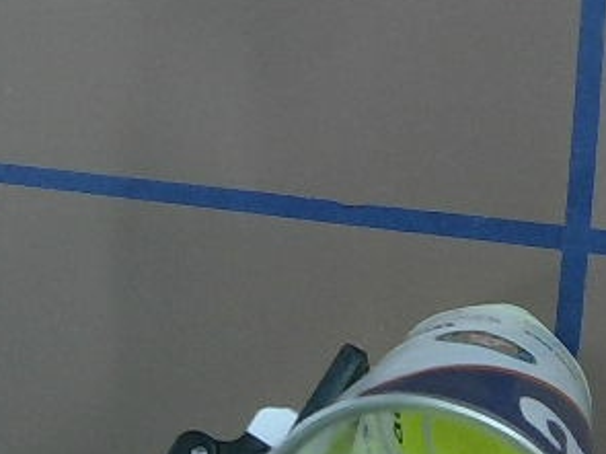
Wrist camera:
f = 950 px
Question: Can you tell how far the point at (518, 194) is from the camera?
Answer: 15.4 in

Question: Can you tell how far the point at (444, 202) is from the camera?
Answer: 15.8 in

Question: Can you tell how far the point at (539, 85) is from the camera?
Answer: 15.2 in

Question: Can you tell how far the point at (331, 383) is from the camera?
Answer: 11.3 in

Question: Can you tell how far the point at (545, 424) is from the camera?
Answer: 8.8 in

